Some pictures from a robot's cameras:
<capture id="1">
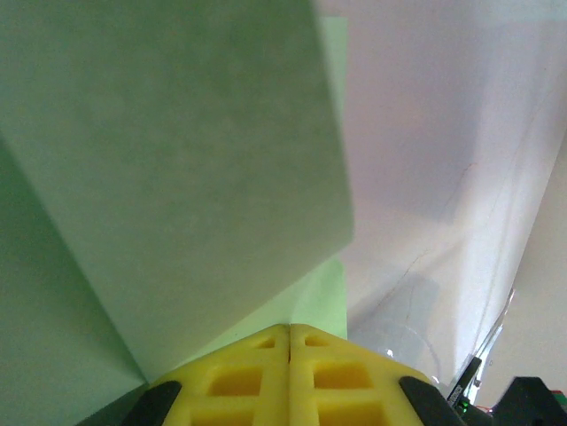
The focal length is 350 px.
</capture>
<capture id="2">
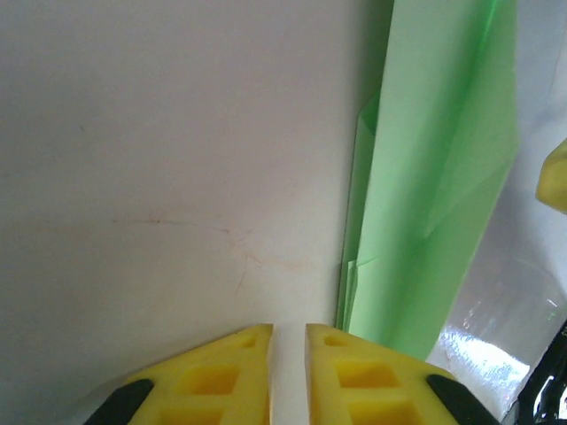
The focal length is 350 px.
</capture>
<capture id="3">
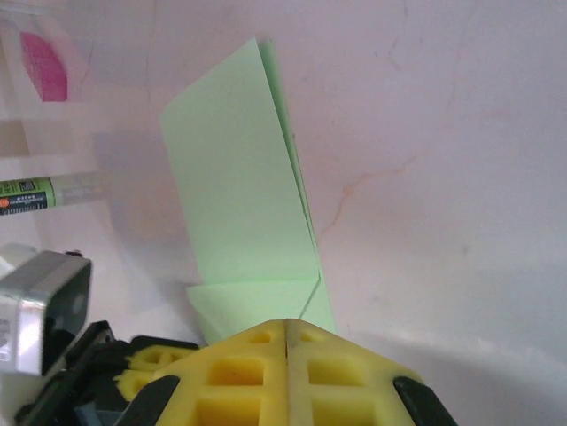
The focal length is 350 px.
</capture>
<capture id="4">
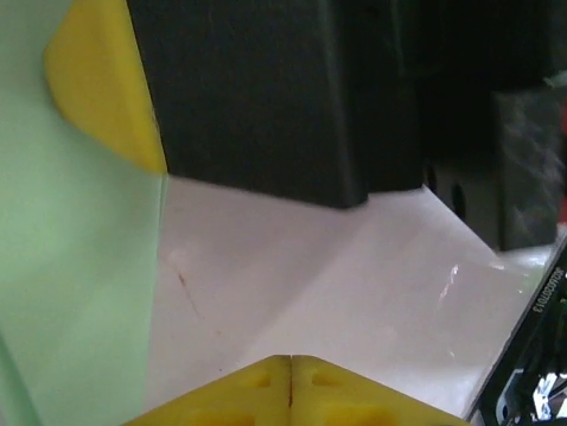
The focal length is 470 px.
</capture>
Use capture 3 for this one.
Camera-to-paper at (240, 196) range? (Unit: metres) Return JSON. {"answer_m": 0.169}
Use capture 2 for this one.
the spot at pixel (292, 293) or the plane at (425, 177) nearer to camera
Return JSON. {"answer": "spot at pixel (292, 293)"}
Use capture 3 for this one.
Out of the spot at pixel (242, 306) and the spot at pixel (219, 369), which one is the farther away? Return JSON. {"answer": "spot at pixel (242, 306)"}
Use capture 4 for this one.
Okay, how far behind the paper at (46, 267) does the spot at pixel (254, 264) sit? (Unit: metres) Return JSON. {"answer_m": 0.042}
